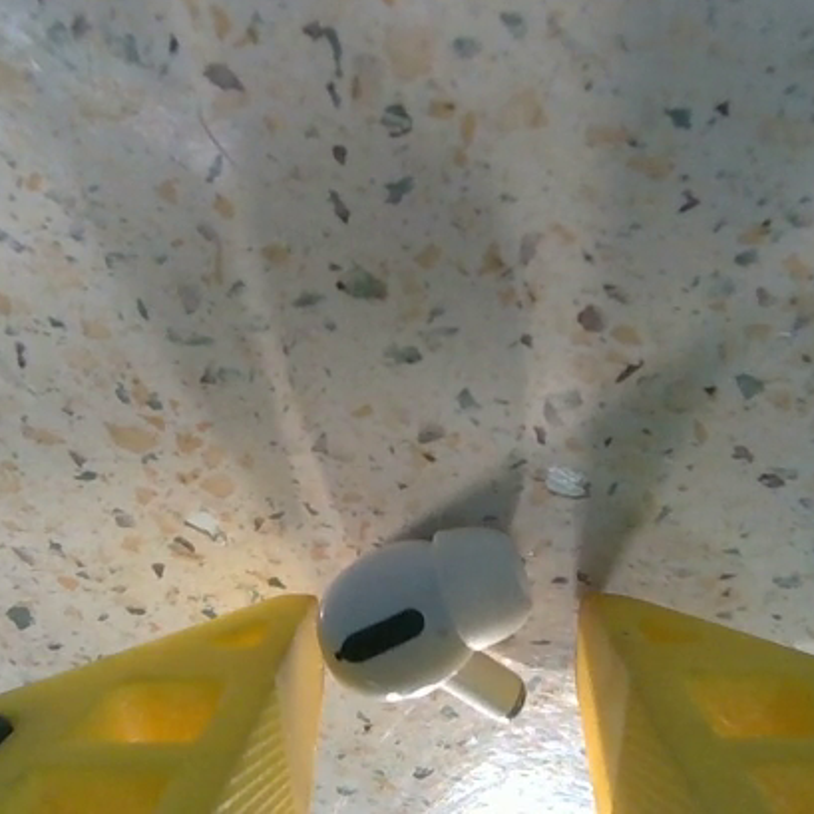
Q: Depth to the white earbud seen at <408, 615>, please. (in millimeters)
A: 81mm
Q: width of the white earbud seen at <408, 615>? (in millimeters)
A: 22mm
